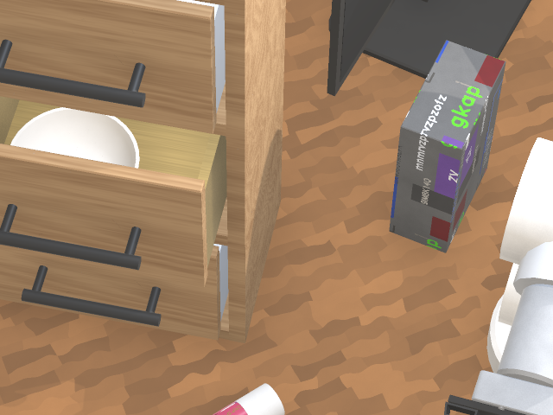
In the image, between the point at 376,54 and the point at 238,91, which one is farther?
the point at 376,54

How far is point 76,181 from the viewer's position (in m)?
1.539

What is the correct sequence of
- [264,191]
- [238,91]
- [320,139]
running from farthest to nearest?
1. [320,139]
2. [264,191]
3. [238,91]

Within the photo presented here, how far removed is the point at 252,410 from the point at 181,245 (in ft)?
0.699

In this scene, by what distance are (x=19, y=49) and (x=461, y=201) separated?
0.517 metres

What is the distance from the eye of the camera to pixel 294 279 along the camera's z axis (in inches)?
72.57

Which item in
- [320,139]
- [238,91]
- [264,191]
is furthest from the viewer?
[320,139]

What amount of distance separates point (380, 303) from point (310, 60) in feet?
0.938

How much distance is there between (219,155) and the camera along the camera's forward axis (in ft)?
5.238

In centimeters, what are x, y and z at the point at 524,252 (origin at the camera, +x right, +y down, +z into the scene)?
(19.4, 3.5, 156.3)

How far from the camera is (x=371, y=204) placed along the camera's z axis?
6.202 ft

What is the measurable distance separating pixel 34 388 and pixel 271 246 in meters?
0.260

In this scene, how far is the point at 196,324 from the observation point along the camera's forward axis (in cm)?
177.2

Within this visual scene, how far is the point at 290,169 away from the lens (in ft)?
6.272

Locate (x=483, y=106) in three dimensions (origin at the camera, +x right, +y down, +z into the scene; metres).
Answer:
(0.181, -0.088, 1.746)

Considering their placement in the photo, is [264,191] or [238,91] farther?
[264,191]

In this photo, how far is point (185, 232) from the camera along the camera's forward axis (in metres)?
1.568

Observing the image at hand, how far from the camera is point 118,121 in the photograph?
1684mm

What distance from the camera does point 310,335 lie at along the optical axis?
71.28 inches

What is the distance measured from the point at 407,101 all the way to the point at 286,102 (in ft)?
0.390

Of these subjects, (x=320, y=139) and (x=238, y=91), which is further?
(x=320, y=139)

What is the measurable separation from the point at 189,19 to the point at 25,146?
32.0cm

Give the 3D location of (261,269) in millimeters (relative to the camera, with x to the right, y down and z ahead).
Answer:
(-14, 57, 1828)
